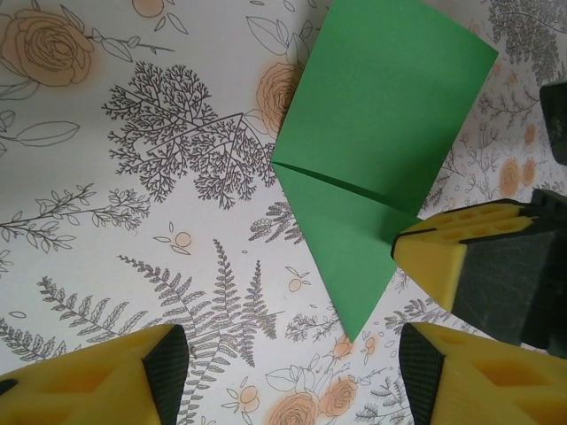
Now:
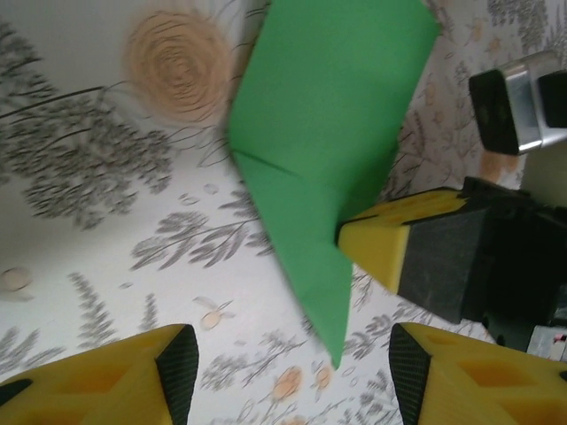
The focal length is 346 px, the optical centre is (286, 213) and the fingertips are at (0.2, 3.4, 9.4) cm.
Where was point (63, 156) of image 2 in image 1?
[216, 158]
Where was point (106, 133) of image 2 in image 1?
[242, 143]
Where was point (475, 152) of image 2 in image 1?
[495, 167]
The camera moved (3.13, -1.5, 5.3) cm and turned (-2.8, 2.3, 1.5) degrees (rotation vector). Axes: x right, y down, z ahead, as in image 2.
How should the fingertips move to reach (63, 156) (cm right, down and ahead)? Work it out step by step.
Match in image 1: (216, 158)
Lens distortion: small
Without the rotation = (216, 158) rotated by (2.8, -2.3, -1.5) degrees = (199, 142)
Parallax in x = 199 - 63 = 136 px
Pixels from centre = 199 - 286 = -87 px
Depth = (focal length · move right - pixels from centre · move ahead) / parallax = (346 · 3.13 - (-87) · 5.3) / 136 = (1082.98 - (-461.1)) / 136 = 1544.08 / 136 = 11.4 cm
Right of the camera = (x - centre x) · depth / focal length = (63 - 286) · 11.4 / 346 = -7.3 cm
Down from the camera = (y - centre y) · depth / focal length = (156 - 213) · 11.4 / 346 = -1.9 cm
Offset = (right, down, depth) - fingertips = (-7.3, -1.9, 11.4) - (0.2, 3.4, 9.4) = (-7.5, -5.3, 2.0) cm
Would closing now pinch that exact spot? no
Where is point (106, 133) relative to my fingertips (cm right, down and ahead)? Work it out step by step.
Match in image 1: (242, 143)
Lens distortion: small
Without the rotation = (242, 143) rotated by (2.8, -2.3, -1.5) degrees = (225, 126)
Parallax in x = 225 - 106 = 119 px
Pixels from centre = 225 - 286 = -61 px
Depth = (focal length · move right - pixels from centre · move ahead) / parallax = (346 · 3.13 - (-61) · 5.3) / 119 = (1082.98 - (-323.3)) / 119 = 1406.28 / 119 = 11.8 cm
Right of the camera = (x - centre x) · depth / focal length = (106 - 286) · 11.8 / 346 = -6.1 cm
Down from the camera = (y - centre y) · depth / focal length = (133 - 213) · 11.8 / 346 = -2.7 cm
Offset = (right, down, depth) - fingertips = (-6.1, -2.7, 11.8) - (0.2, 3.4, 9.4) = (-6.3, -6.1, 2.4) cm
Would closing now pinch that exact spot? no
